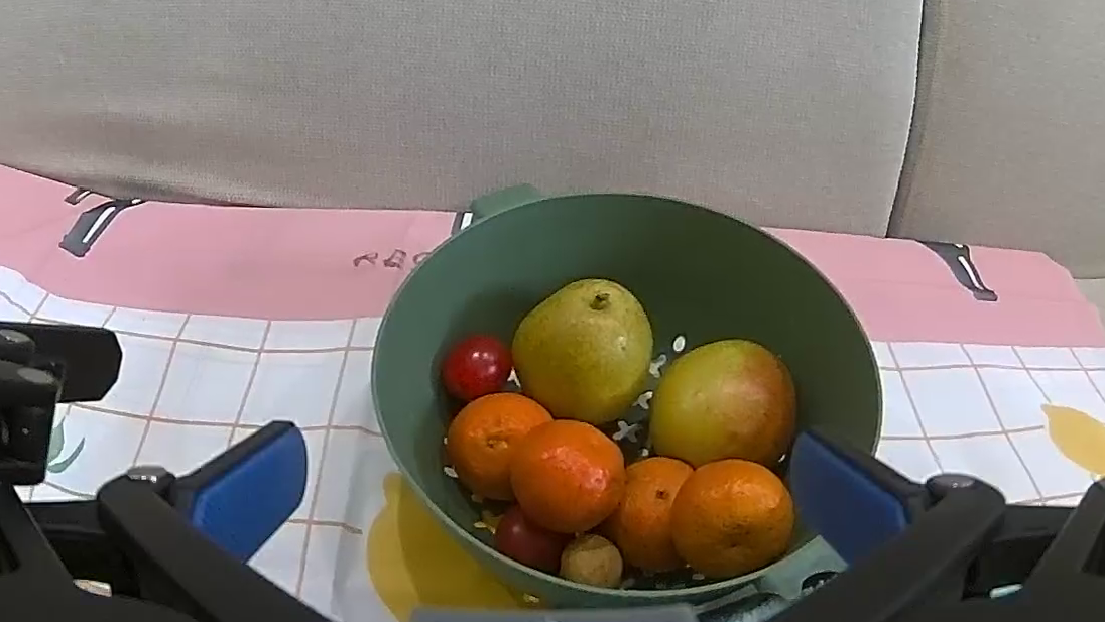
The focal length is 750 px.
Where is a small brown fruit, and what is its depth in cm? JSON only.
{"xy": [590, 562], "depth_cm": 25.9}
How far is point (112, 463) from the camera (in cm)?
28.3
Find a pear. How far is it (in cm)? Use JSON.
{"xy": [583, 350], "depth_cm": 29.7}
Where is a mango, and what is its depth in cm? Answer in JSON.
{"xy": [724, 402], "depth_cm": 28.9}
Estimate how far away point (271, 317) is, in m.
0.363
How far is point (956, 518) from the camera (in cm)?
7.7
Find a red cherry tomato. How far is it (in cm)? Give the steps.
Location: (477, 367)
Edge pixels: (440, 379), (510, 355)
Span in the image = sqrt((510 - 440)**2 + (379 - 355)**2) = 74 px
Real span ~ 3.2 cm
Distance from the camera = focal length * real span / span in the image = 750 * 3.2 / 74 = 32.4 cm
